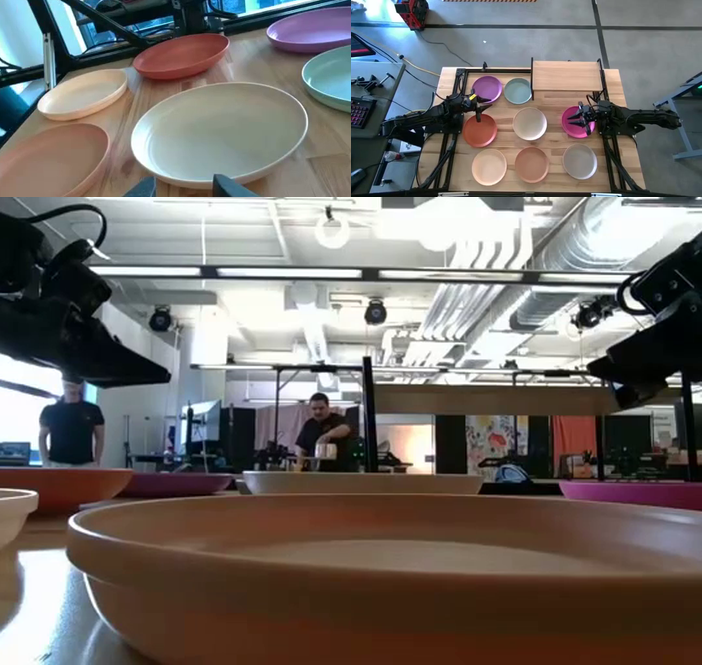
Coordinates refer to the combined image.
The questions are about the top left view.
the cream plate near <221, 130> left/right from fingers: 7.1 cm right.
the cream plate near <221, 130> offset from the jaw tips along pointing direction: 24.4 cm.
